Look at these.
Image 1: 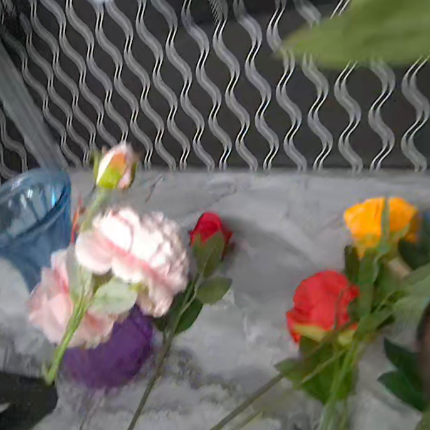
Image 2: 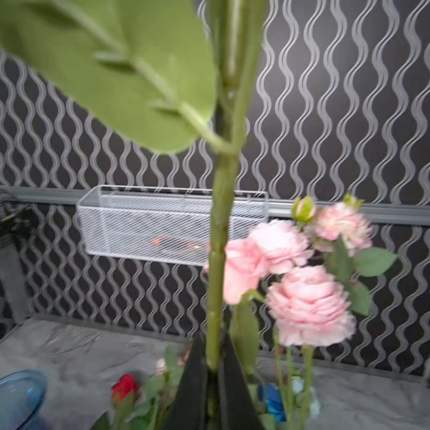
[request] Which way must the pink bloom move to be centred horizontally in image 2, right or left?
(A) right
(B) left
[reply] (B)
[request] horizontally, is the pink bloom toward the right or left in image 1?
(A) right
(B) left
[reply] (B)
